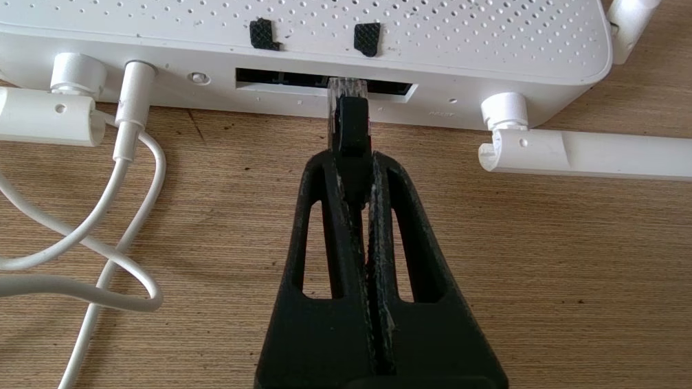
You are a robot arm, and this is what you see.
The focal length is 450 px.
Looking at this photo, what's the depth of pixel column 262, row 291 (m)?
Around 0.132 m.
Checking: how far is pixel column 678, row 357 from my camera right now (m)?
Around 0.154 m.
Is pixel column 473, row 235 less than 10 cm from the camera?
No.
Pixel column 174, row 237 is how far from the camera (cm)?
Around 13.1 cm.
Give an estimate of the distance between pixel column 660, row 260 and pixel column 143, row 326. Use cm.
Around 17.3 cm.
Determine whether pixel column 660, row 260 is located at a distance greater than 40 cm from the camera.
No.
